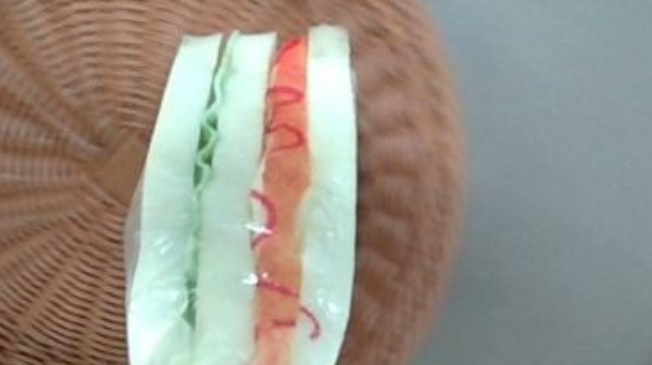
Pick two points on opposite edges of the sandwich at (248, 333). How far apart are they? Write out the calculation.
Actual size ≈ 4.5 cm
Edges: (128, 331), (345, 336)
Size in the image = √((345 − 128)² + (336 − 331)²) = 217 px
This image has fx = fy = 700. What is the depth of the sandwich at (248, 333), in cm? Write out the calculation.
Depth = focal length × actual size / size in the image = 700 × 4.5 / 217 = 14.5 cm
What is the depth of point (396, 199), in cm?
30.5
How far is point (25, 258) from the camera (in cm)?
34.7
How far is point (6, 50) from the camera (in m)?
0.325
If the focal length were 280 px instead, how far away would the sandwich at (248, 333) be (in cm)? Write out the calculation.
Depth = focal length × actual size / size in the image = 280 × 4.5 / 217 = 5.8 cm
